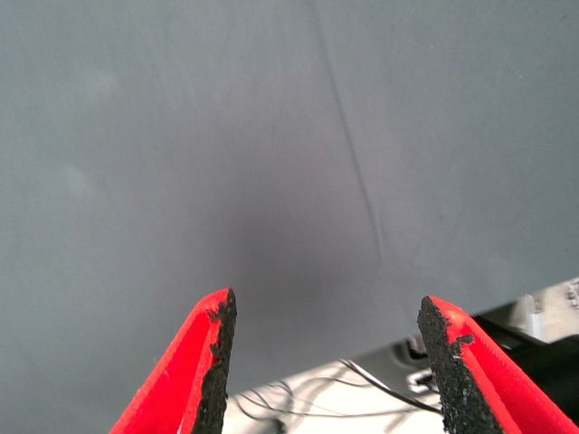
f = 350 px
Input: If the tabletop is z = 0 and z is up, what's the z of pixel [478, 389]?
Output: 0.170 m
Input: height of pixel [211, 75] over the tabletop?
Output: 0.000 m
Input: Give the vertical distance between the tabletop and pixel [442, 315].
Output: 0.152 m
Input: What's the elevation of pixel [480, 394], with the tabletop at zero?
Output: 0.171 m
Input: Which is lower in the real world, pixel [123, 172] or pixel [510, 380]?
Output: Pixel [123, 172]
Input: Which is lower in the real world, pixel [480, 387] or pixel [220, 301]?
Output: Pixel [220, 301]
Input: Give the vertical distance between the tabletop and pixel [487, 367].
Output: 0.166 m
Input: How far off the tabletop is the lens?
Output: 0.222 m
